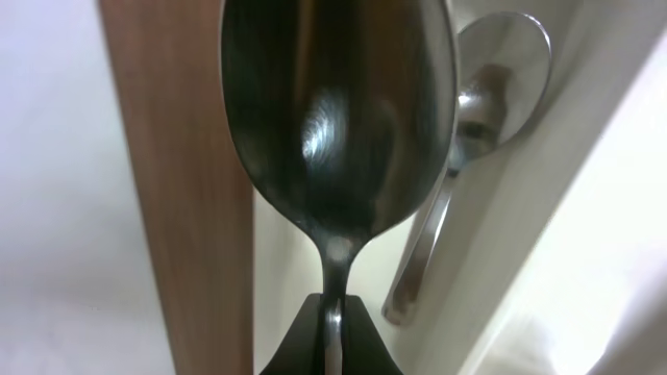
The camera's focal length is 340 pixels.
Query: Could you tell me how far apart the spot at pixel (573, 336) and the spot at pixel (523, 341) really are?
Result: 26 mm.
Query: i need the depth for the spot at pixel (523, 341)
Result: 200 mm.
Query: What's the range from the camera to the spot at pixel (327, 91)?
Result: 78 mm.
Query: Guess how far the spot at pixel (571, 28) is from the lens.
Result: 112 mm.
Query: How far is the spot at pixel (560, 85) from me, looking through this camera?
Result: 117 mm.
